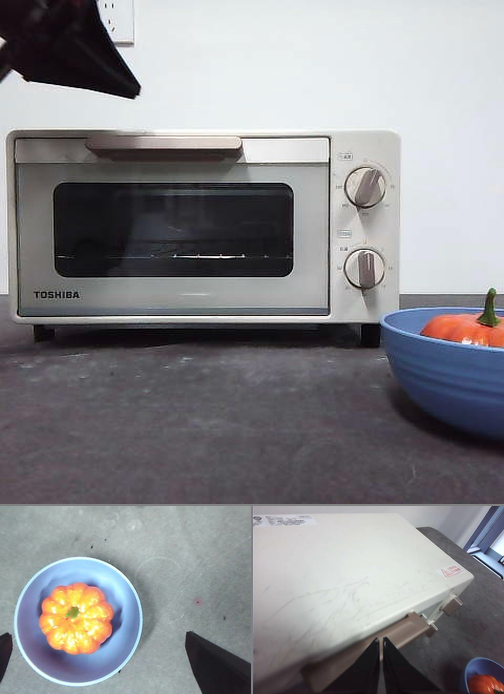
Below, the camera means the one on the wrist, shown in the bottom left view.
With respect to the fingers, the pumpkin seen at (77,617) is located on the left.
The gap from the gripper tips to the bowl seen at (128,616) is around 158mm.
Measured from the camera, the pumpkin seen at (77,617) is 248mm away.
